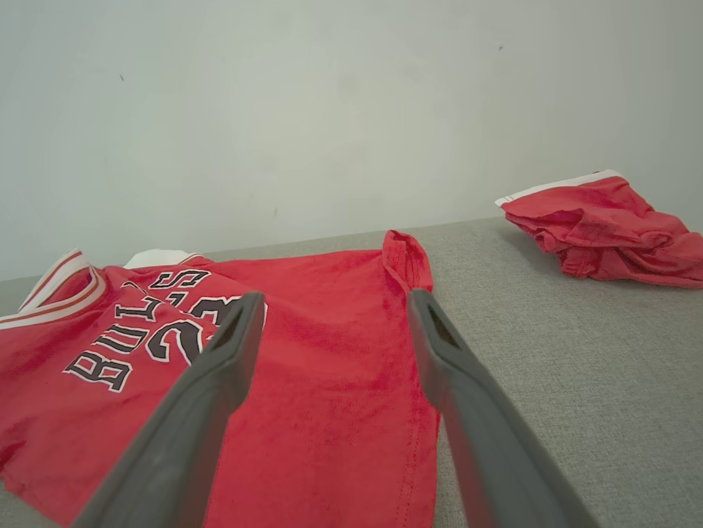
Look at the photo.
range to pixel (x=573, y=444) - 19 cm
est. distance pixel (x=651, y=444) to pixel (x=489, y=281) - 17 cm
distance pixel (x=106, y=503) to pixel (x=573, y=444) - 22 cm
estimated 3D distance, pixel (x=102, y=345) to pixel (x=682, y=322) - 47 cm
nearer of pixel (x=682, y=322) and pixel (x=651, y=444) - pixel (x=651, y=444)
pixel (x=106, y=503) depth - 5 cm
